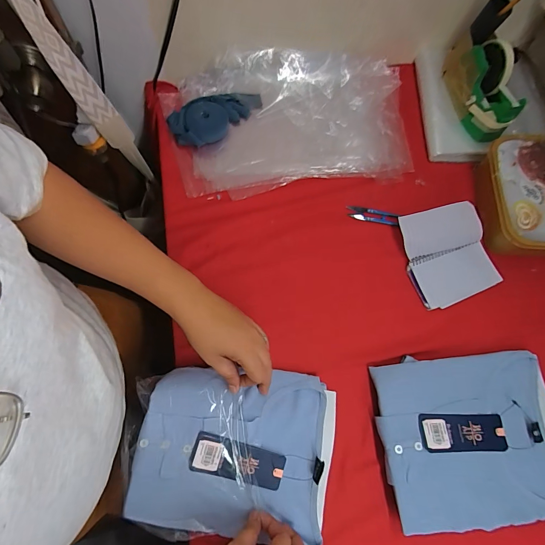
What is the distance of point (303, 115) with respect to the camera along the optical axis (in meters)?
0.598

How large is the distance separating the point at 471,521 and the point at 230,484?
30.9 cm

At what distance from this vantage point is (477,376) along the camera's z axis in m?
0.474

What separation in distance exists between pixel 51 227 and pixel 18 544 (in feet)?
0.877

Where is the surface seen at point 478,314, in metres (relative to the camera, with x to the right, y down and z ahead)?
(0.334, 0.068, 0.519)

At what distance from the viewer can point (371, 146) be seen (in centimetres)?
60.0

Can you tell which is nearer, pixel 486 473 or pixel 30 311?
pixel 30 311

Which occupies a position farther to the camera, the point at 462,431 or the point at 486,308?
the point at 486,308

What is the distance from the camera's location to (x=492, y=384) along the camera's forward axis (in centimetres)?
47.0

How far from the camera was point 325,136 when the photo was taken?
59.6 cm

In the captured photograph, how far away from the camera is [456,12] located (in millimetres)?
596

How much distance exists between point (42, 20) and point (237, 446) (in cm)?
56.2

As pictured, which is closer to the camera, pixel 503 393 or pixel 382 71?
pixel 503 393

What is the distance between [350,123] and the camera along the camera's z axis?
0.606 meters

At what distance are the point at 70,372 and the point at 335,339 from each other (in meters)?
0.358

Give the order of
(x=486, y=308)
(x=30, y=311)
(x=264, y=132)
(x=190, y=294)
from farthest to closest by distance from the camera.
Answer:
1. (x=264, y=132)
2. (x=486, y=308)
3. (x=190, y=294)
4. (x=30, y=311)

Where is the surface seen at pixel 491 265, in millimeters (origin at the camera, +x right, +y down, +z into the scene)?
(367, -12, 538)

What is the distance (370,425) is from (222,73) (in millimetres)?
676

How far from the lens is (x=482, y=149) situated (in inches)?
23.35

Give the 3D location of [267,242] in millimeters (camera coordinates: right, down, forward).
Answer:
(-9, -50, 544)

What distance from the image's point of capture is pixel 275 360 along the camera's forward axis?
49.3 centimetres

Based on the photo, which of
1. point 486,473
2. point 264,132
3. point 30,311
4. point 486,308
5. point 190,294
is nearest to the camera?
point 30,311

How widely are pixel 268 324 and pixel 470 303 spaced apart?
33.3 cm
